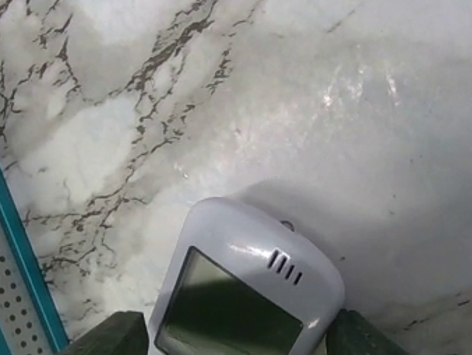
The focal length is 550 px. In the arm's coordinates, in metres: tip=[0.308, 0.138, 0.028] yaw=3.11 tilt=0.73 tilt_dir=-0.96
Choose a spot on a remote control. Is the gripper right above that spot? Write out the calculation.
Remote control: pixel (228, 334)
Spot straight below the gripper: (236, 325)
Offset right in the picture ≈ 0.001 m
Offset up in the picture ≈ 0.000 m
Picture right, in the arm's axes = (cos(yaw), sin(yaw)) = (cos(3.11), sin(3.11)) = (-1.000, 0.032)
Picture up, in the arm's axes = (-sin(yaw), cos(yaw)) = (-0.032, -1.000)
Move = offset right · picture right + offset up · picture up = 0.001 · (-1.000, 0.032) + 0.000 · (-0.032, -1.000) = (-0.001, 0.000) m
Goal = tip + move = (0.308, 0.138) + (-0.001, 0.000) = (0.307, 0.138) m
Distance to move = √((-0.001)² + 0.000²) = 0.001 m
Lined up (within 0.02 m)? 0.001 < 0.02, so yes
